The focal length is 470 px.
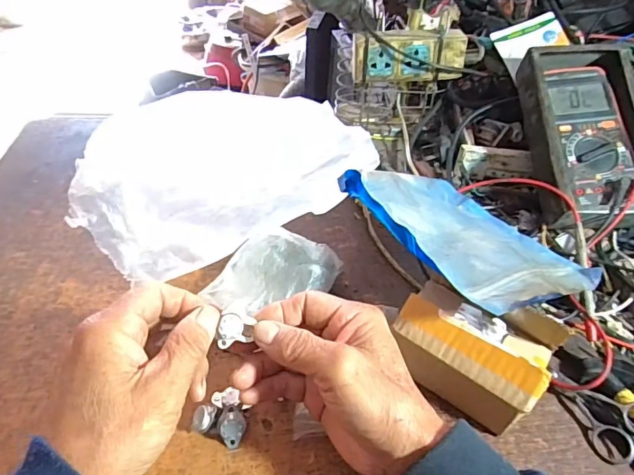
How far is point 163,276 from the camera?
1.397 ft

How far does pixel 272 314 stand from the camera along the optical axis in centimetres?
31.9

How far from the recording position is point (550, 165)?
19.56 inches

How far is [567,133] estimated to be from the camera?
519mm

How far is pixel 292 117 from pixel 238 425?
337 millimetres

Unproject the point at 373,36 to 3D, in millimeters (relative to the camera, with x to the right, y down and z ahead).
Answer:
(67, -239, 555)

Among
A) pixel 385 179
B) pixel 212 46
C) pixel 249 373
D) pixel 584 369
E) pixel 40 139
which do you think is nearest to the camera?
pixel 249 373

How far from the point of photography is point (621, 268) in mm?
463

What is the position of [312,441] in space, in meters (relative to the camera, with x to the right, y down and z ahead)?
(-0.003, 0.148, 0.340)

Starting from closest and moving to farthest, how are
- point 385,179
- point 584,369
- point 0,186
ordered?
point 584,369
point 385,179
point 0,186

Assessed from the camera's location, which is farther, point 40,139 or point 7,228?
point 40,139

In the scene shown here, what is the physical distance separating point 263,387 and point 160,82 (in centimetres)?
240.5

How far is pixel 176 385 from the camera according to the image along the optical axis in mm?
258

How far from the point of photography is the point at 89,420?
0.24 meters

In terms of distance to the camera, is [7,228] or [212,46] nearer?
[7,228]

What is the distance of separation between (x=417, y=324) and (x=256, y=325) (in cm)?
12.7

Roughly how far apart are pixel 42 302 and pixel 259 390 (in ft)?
0.77

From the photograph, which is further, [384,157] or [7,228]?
[384,157]

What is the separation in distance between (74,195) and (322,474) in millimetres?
290

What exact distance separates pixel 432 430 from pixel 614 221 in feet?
1.08

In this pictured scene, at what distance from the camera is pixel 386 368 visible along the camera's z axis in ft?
0.92

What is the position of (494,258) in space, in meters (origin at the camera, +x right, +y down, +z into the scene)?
(0.147, 0.017, 0.388)

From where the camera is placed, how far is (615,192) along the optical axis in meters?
0.48
